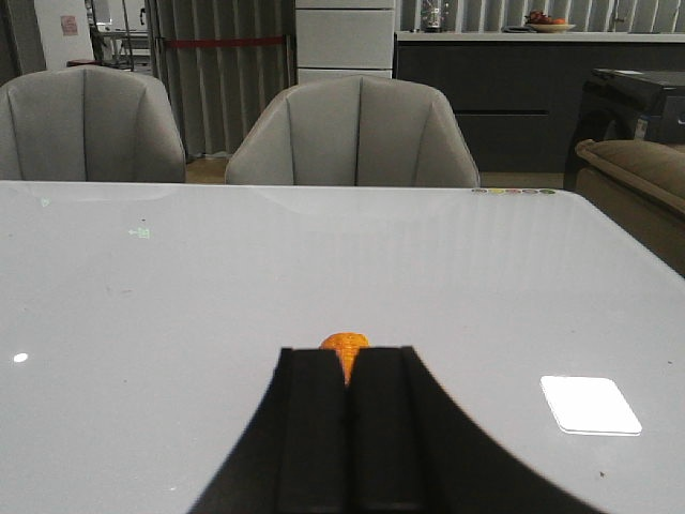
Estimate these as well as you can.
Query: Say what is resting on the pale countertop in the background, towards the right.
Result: A shallow dish holding reddish and orange items, which look like fruit, is on the countertop.
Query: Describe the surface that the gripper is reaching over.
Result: It is a smooth, glossy white tabletop with a few small marks on it.
Query: Please tell me the depth of pixel x=186, y=205 as seen from the camera.
Result: approx. 81.6cm
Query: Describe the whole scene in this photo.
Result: A dark gripper reaches over a glossy white table toward a small orange object, with a white square lying off to the right. Two padded grey chairs stand along the far side of the table. Behind them are a dark counter with a pale top, white drawers or panels, and corrugated panelling.
Query: How far back is pixel x=309, y=214 relative to the point located at x=345, y=342, as seen by the camera?
Result: approx. 39.1cm
Query: Of pixel x=302, y=181 and pixel x=640, y=108, which one is farther from the camera?
Result: pixel x=640, y=108
